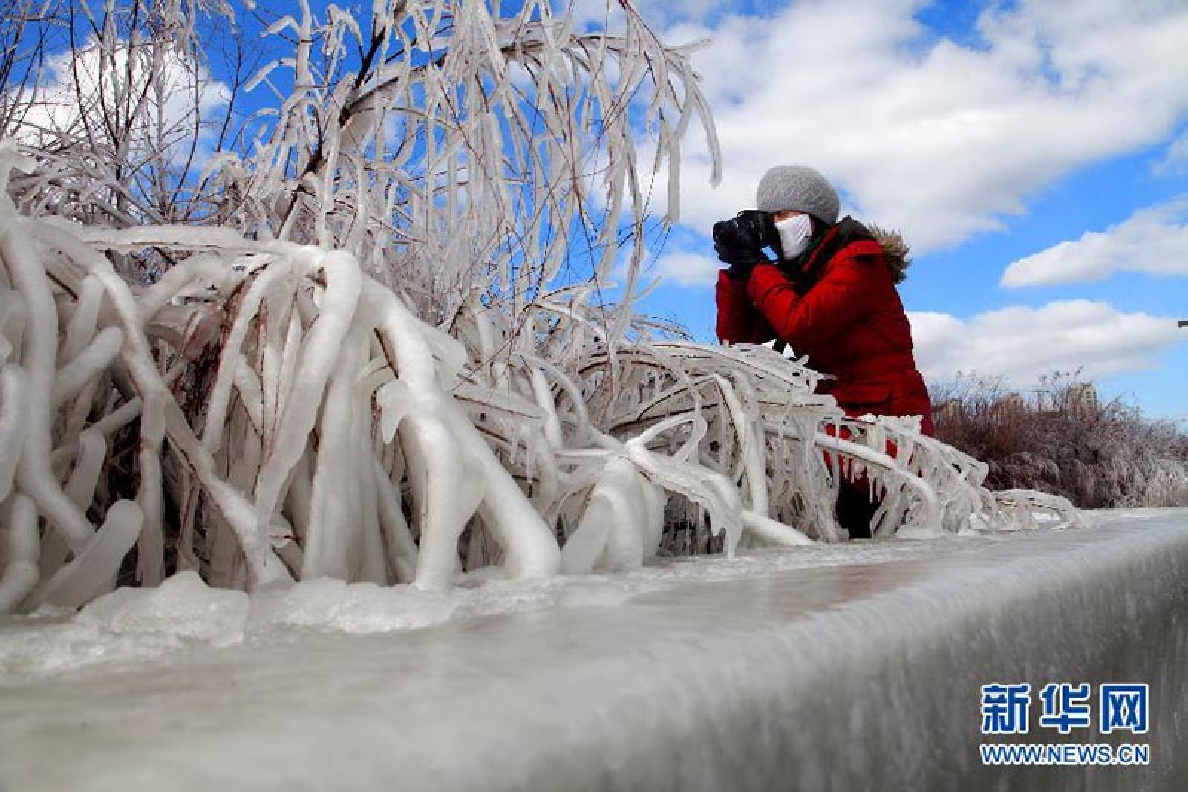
- Camera distance of the woman in red jacket? A rough figure will do.
- around 3.6 metres
- Can you tell how far point column 801, row 459 is from the camera? A rough figure will do.
- around 2.7 metres
- Is point column 287, row 320 further away from the camera than point column 793, row 195?
- no
- how far away is the gray knit hat from the camera in this shot
A rough figure will do.
- around 4.1 metres
